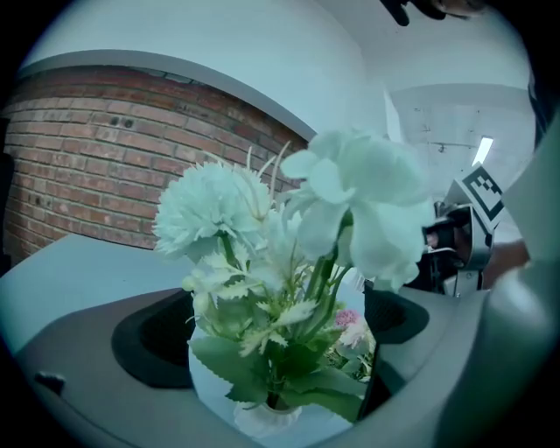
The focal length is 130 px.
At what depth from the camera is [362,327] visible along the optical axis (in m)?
0.173

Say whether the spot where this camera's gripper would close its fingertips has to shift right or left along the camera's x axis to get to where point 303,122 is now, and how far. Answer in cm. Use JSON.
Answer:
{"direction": "right", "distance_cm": 8.4}

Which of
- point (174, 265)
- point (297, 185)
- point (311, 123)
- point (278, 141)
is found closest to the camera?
point (174, 265)

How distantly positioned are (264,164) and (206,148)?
261mm

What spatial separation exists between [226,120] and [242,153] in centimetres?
15.9

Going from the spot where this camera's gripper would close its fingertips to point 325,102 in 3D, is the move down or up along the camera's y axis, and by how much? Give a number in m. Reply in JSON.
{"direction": "up", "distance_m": 0.679}

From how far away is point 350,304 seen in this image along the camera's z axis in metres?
0.413

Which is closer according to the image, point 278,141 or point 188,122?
point 188,122

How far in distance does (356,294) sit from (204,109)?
3.290 feet

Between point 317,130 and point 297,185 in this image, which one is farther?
point 297,185

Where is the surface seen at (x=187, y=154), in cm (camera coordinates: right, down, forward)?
(-35.0, -25.2, 39.8)

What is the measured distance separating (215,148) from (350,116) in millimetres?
828

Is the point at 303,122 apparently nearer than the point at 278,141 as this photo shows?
Yes

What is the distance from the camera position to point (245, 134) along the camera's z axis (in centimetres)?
49.9

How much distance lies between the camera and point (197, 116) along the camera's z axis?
0.376m

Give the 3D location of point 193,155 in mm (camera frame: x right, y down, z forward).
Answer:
(-331, -252, 412)

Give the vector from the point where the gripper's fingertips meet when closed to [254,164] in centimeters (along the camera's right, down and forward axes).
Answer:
(-13.2, -30.9, 44.4)

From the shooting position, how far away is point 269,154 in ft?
1.918

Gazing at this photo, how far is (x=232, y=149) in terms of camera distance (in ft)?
1.598

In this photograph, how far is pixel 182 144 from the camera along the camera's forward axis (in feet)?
1.239

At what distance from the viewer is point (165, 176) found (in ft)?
1.219

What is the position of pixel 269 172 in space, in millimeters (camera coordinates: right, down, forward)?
(-61, -236, 604)

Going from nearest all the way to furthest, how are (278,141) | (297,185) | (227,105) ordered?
1. (227,105)
2. (278,141)
3. (297,185)

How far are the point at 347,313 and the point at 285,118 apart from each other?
0.700 m

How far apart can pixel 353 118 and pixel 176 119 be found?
98.7 cm

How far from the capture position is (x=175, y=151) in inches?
14.59

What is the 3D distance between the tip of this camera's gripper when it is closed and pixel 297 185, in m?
0.660
